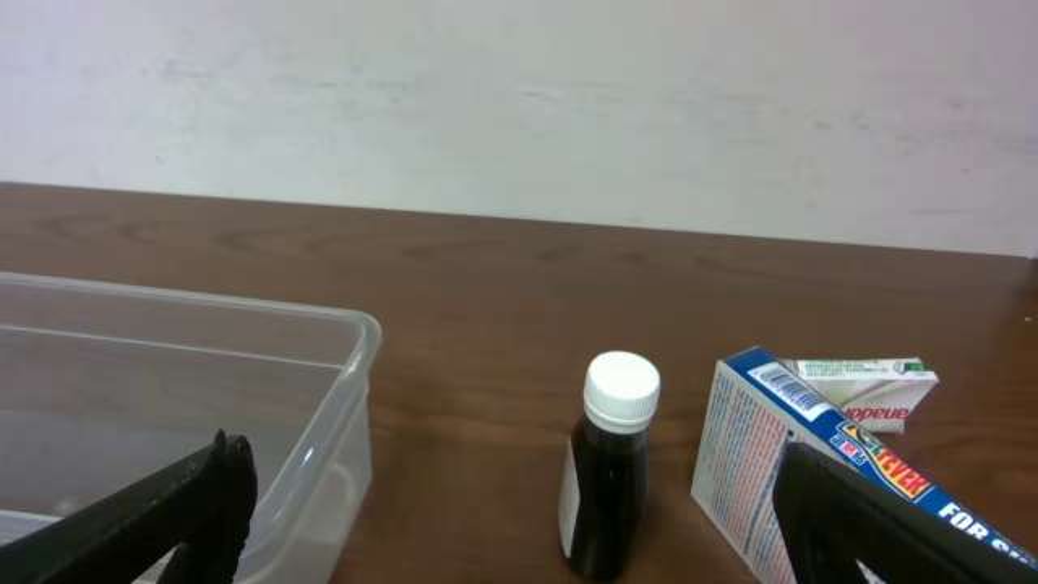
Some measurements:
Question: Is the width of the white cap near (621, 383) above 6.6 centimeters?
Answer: No.

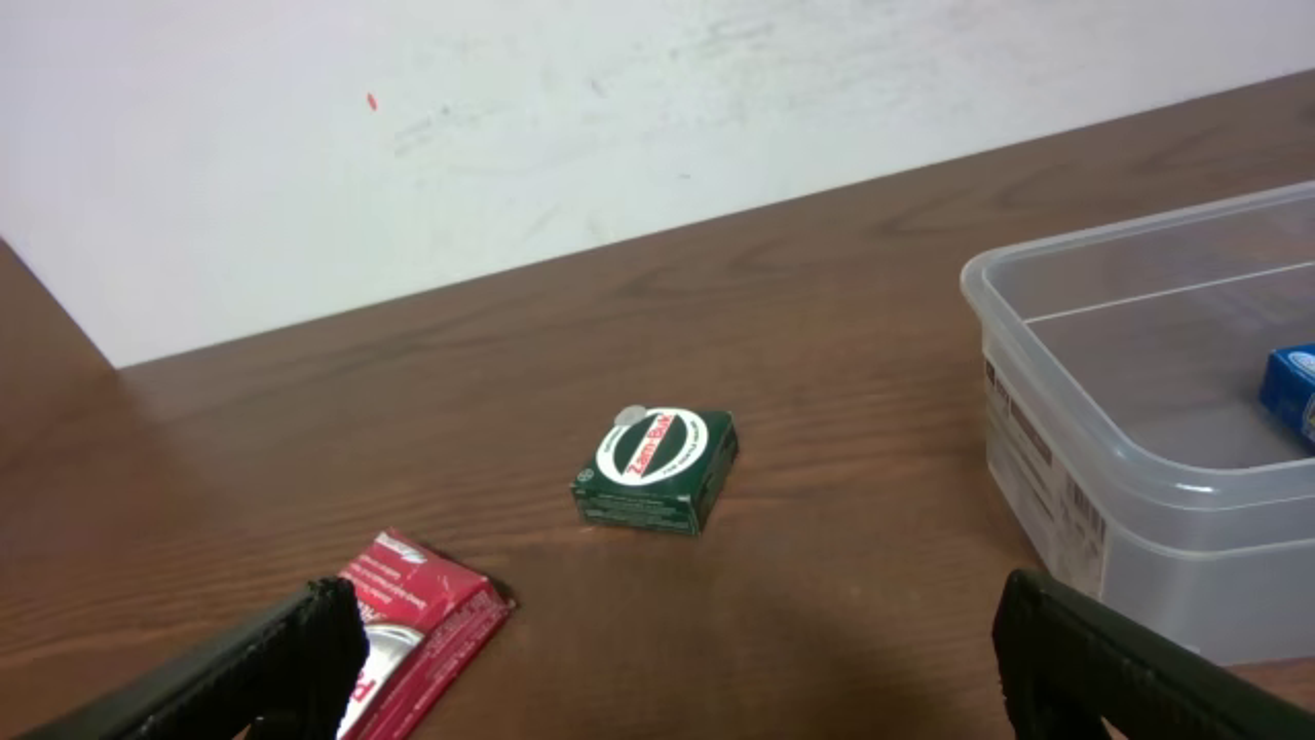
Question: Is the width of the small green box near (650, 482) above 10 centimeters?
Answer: No.

